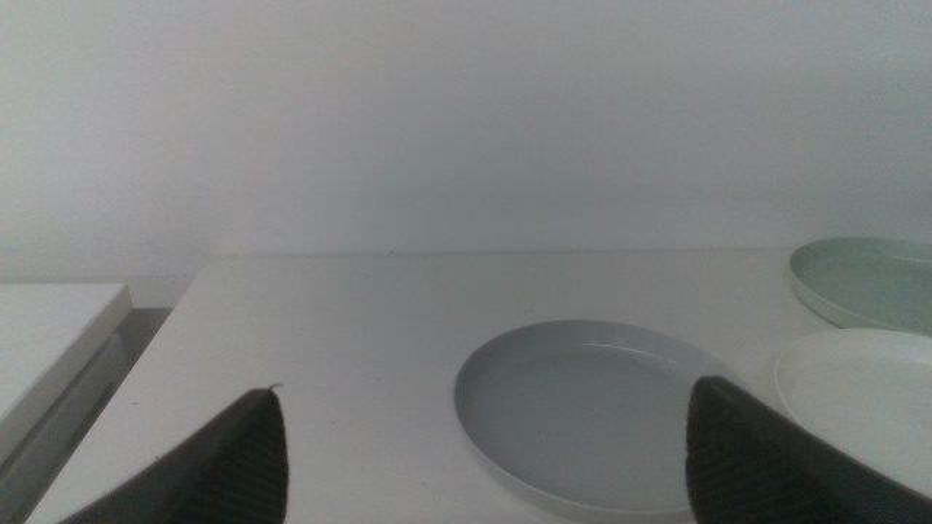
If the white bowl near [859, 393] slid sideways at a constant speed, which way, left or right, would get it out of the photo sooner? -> Right.
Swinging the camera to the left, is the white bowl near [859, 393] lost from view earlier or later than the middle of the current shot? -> Earlier.
